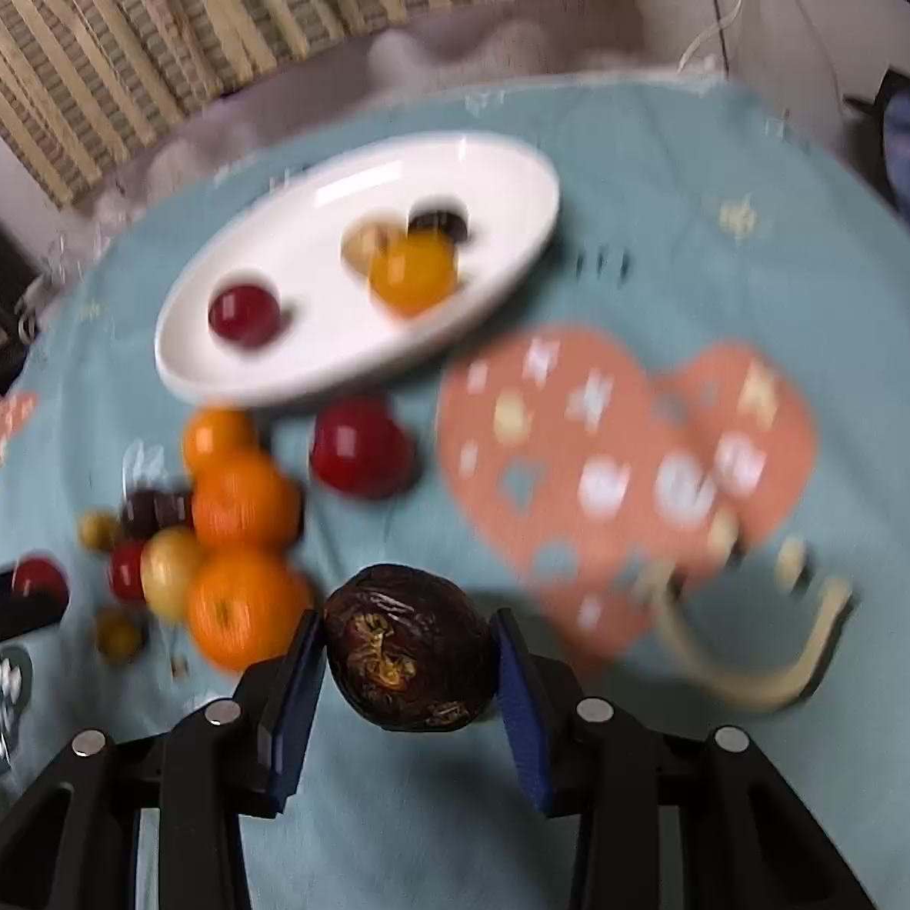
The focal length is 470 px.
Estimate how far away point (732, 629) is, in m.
0.12
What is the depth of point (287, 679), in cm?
8.9
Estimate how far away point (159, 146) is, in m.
0.80
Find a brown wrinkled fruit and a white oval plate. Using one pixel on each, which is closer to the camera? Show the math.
Brown wrinkled fruit: at (410, 651), depth ≈ 9.8 cm
White oval plate: at (341, 335), depth ≈ 23.2 cm
Comparison: 9.8 < 23.2
Closer: brown wrinkled fruit
